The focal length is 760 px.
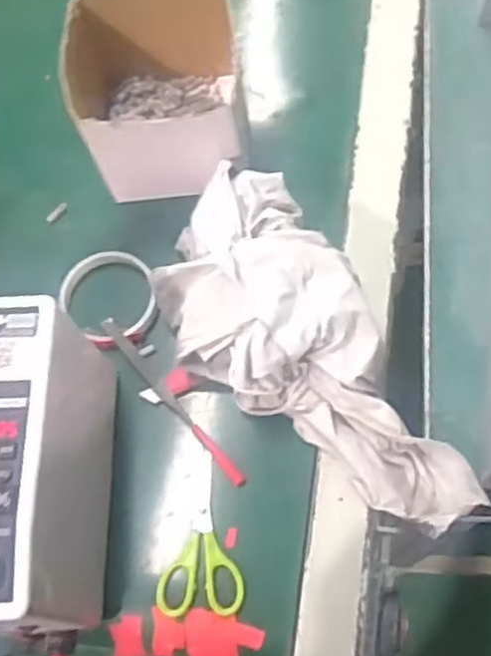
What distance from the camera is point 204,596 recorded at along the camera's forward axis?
1.872ft

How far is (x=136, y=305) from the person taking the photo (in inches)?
27.67

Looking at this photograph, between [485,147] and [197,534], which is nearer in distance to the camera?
[197,534]

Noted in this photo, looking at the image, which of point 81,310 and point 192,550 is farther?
point 81,310

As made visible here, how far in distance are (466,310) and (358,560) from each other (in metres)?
0.232

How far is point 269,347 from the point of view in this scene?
0.573 meters

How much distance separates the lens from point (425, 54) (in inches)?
29.95

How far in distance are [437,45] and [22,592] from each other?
0.625m

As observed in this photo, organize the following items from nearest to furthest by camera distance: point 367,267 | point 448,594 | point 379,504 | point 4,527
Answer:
point 4,527
point 379,504
point 367,267
point 448,594

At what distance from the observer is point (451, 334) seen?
64.0cm

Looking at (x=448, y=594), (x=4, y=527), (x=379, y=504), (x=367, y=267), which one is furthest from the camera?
(x=448, y=594)

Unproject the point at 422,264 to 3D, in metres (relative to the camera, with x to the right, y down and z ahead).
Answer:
(0.161, -0.056, 0.675)

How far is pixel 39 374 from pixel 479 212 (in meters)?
0.405

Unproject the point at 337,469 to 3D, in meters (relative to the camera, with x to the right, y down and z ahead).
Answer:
(0.074, 0.113, 0.597)

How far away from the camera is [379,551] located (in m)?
0.581

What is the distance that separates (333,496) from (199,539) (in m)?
0.108

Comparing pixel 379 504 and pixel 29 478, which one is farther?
pixel 379 504

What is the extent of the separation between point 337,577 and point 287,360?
0.555 feet

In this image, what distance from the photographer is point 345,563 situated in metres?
0.569

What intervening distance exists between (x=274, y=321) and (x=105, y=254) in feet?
0.630

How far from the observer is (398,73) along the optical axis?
0.733 m

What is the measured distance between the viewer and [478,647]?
45.91 inches

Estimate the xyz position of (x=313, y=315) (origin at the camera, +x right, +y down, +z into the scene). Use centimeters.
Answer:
(5.3, -0.8, 58.0)
